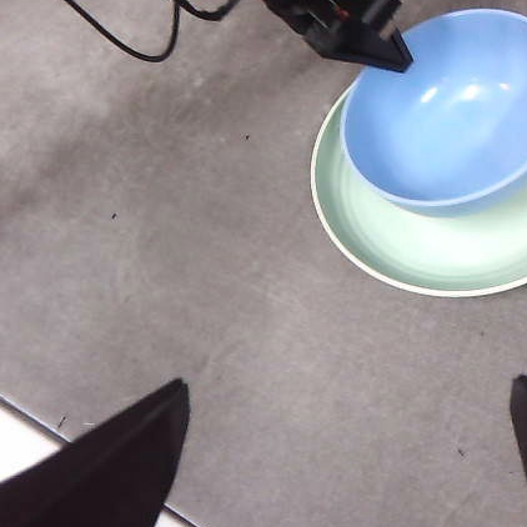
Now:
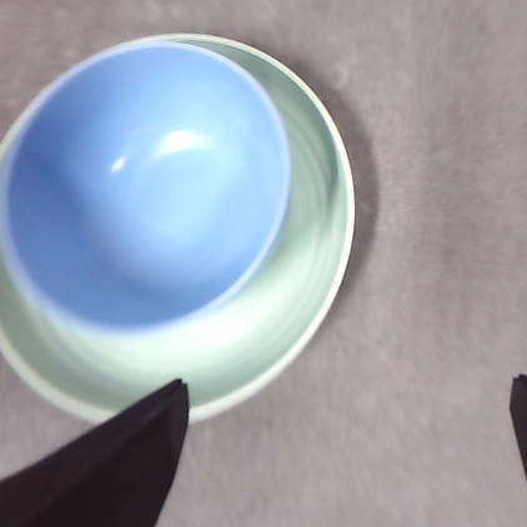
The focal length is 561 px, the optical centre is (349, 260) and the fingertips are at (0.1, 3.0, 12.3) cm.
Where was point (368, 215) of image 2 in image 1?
out of view
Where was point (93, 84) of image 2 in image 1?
[445, 30]
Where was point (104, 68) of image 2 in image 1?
[460, 20]
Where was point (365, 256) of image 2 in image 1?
out of view
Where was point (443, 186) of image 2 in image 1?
out of view
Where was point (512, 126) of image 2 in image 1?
out of view
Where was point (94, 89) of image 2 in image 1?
[444, 34]
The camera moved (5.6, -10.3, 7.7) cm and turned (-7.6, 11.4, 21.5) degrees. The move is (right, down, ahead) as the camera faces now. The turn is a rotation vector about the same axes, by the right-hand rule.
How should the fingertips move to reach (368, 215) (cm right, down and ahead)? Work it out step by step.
In image 1: out of view, so can't triangulate
Depth ≈ 29.5 cm
Right of the camera = (x − centre x) × depth ÷ focal length = (368 − 349) × 29.5 ÷ 561 = 1.0 cm
Down from the camera = (y − centre y) × depth ÷ focal length = (215 − 260) × 29.5 ÷ 561 = -2.4 cm
Offset = (right, down, depth) − fingertips = (1.0, -2.4, 29.5) − (0.1, 3.0, 12.3) = (0.9, -5.4, 17.2) cm
If I closed now, would that point be between the fingertips? no
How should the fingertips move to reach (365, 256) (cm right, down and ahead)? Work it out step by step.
In image 1: out of view, so can't triangulate
Depth ≈ 29.1 cm
Right of the camera = (x − centre x) × depth ÷ focal length = (365 − 349) × 29.1 ÷ 561 = 0.8 cm
Down from the camera = (y − centre y) × depth ÷ focal length = (256 − 260) × 29.1 ÷ 561 = -0.2 cm
Offset = (right, down, depth) − fingertips = (0.8, -0.2, 29.1) − (0.1, 3.0, 12.3) = (0.7, -3.2, 16.8) cm
If I closed now, would that point be between the fingertips? no
